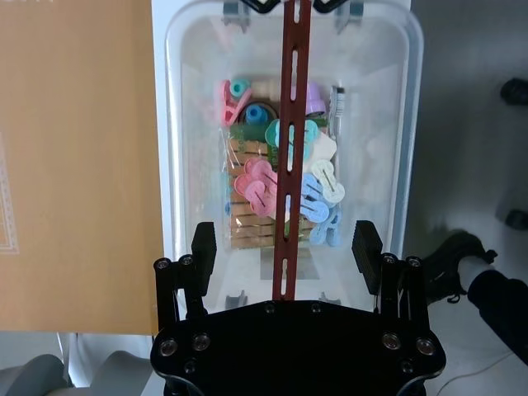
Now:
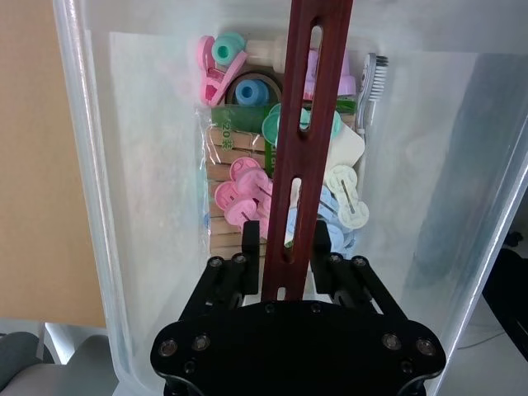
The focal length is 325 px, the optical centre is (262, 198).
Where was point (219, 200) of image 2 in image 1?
[238, 188]
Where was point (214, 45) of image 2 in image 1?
[231, 84]
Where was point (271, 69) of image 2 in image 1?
[268, 100]
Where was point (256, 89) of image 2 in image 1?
[260, 110]
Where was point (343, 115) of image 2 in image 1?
[319, 127]
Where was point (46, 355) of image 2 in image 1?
[68, 382]
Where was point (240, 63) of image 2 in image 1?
[248, 95]
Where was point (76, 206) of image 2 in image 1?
[117, 219]
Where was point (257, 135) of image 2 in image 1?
[262, 143]
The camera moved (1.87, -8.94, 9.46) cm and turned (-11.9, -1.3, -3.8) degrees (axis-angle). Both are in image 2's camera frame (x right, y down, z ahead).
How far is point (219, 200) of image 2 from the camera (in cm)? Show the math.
In image 1: (238, 188)
Lens distortion: small
Corrected for the turn = (238, 188) rotated by (11.9, 1.3, 3.8) degrees = (248, 118)
Parallax in y = 118 − 200 = -82 px
Pixels from centre = 118 − 198 = -80 px
Depth = (focal length × move down − pixels from centre × move ahead) ÷ parallax = (325 × (-8.94) − (-80) × 9.46) ÷ (-82) = (-2905.5 − (-756.8)) ÷ (-82) = -2148.7 ÷ (-82) = 26.2 cm
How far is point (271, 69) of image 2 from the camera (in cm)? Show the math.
In image 1: (268, 100)
Lens distortion: small
Corrected for the turn = (268, 100) rotated by (11.9, 1.3, 3.8) degrees = (286, 21)
Parallax in y = 21 − 69 = -48 px
Pixels from centre = 21 − 198 = -177 px
Depth = (focal length × move down − pixels from centre × move ahead) ÷ parallax = (325 × (-8.94) − (-177) × 9.46) ÷ (-48) = (-2905.5 − (-1674.42)) ÷ (-48) = -1231.08 ÷ (-48) = 25.6 cm
